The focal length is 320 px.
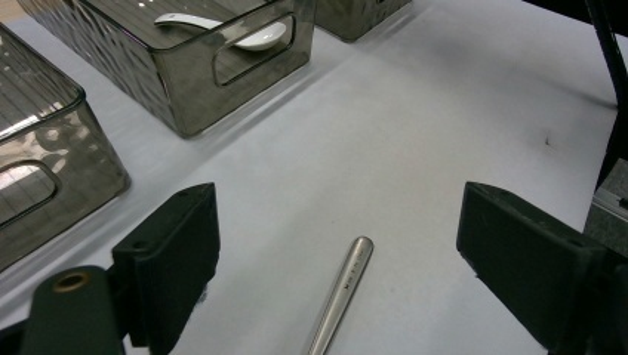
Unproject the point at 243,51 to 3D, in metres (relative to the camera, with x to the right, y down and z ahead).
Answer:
(-0.067, -0.121, 0.305)

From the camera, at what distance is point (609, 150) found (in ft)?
0.996

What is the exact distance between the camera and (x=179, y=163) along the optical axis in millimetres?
231

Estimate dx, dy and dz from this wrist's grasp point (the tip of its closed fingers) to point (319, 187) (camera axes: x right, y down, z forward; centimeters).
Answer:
(-0.6, -0.1, 11.9)

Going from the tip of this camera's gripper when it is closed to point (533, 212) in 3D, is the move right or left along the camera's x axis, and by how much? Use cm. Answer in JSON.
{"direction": "right", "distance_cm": 4.3}

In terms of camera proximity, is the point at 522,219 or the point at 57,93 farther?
the point at 57,93

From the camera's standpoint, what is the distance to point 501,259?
0.266 ft

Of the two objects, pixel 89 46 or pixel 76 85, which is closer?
pixel 76 85

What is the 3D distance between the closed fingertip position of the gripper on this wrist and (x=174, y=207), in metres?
0.055

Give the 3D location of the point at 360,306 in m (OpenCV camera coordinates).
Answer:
(0.027, 0.076, 0.188)

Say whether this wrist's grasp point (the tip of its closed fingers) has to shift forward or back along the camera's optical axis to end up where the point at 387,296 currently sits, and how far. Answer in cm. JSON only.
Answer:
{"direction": "forward", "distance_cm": 8.0}

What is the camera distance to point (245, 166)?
23.6 centimetres

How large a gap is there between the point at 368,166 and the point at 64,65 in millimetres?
273

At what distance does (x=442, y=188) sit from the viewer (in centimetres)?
24.3

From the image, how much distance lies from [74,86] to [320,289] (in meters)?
0.170

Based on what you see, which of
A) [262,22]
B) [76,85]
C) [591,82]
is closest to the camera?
[76,85]

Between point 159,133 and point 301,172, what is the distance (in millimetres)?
113

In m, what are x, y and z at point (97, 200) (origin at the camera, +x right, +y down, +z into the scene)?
(-0.134, 0.014, 0.197)

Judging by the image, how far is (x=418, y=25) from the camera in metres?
0.378

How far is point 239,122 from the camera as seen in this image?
25.9 cm

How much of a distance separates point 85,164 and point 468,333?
23.8 cm

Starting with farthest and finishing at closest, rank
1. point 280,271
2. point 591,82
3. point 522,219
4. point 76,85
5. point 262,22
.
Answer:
1. point 591,82
2. point 262,22
3. point 280,271
4. point 76,85
5. point 522,219

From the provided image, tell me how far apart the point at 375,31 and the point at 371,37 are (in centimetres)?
1.4

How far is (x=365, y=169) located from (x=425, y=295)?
0.097m

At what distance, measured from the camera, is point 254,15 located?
0.215 metres

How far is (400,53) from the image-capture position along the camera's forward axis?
0.339 m
